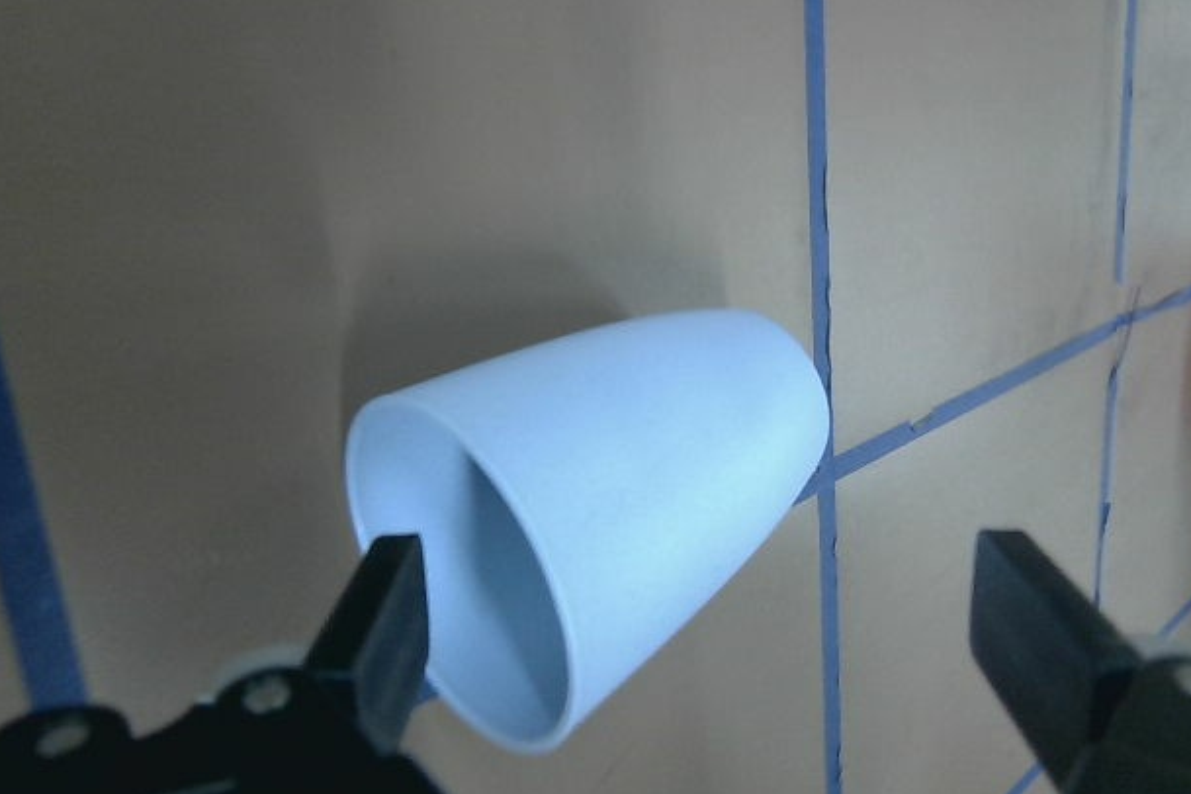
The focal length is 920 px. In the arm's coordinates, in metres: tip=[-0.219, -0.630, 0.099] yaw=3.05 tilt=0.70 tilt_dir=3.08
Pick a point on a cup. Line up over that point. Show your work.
Cup: at (587, 480)
Going straight down, the gripper lands at: (602, 508)
Error right in the image: about 0.000 m
Error up in the image: about 0.005 m
Image right, in the arm's axes = (cos(yaw), sin(yaw)) = (cos(3.05), sin(3.05)) = (-0.996, 0.091)
Image up, in the arm's axes = (-sin(yaw), cos(yaw)) = (-0.091, -0.996)
Move = error right * image right + error up * image up = 0.000 * (-0.996, 0.091) + 0.005 * (-0.091, -0.996) = (0.000, -0.005) m
Goal = tip + move = (-0.219, -0.630) + (0.000, -0.005) = (-0.219, -0.635) m
Length of the move = sqrt(0.000^2 + (-0.005)^2) = 0.005 m
Lined up before the move (within 0.02 m)? 0.005 < 0.02, so yes
